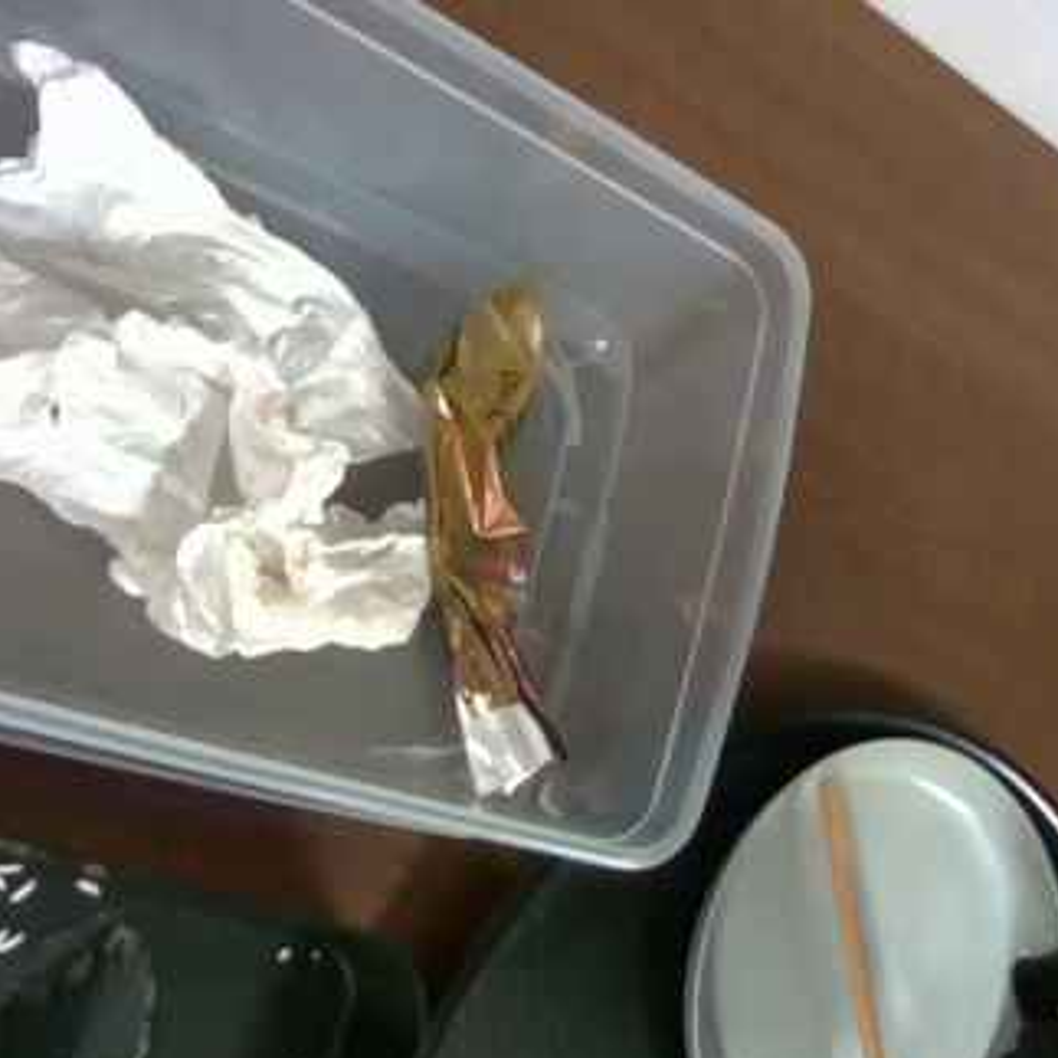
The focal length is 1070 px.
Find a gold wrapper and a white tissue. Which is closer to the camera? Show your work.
Gold wrapper: at (483, 381), depth ≈ 32.8 cm
White tissue: at (103, 332), depth ≈ 26.3 cm
Comparison: 26.3 < 32.8
Closer to the camera: white tissue
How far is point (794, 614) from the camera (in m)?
0.43
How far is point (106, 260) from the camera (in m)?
0.30
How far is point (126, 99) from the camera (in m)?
0.29
